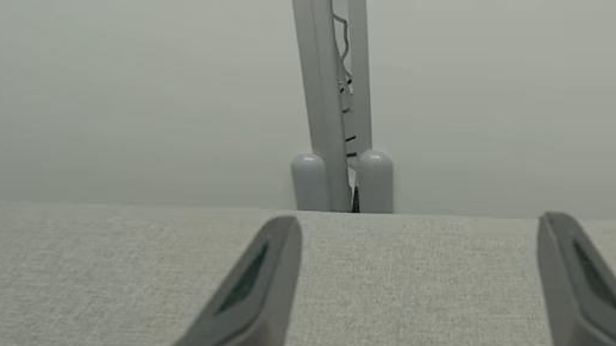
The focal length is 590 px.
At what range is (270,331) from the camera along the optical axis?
85 millimetres

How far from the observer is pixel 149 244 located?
0.363m

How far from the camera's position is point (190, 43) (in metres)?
0.611

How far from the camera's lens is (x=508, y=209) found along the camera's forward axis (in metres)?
0.657

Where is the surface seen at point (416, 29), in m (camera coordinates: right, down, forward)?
(0.105, -0.141, 0.564)

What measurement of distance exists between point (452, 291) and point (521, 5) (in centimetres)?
33.9

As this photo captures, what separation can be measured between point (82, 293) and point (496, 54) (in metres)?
0.419

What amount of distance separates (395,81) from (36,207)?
0.341 meters

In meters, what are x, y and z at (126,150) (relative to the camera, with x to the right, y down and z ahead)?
(-0.199, -0.025, 0.702)

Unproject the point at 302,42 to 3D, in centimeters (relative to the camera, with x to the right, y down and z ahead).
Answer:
(-0.4, -13.0, 59.0)

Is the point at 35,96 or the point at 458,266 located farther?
the point at 35,96

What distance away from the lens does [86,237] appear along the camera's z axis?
1.242 ft

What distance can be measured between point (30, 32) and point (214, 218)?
364 millimetres

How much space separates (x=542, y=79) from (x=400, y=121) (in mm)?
156

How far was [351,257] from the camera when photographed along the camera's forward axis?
33.4 cm

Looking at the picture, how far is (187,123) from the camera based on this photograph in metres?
0.666

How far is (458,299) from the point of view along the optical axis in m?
0.292

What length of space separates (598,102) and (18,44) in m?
0.593

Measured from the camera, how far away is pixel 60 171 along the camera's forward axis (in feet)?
2.427
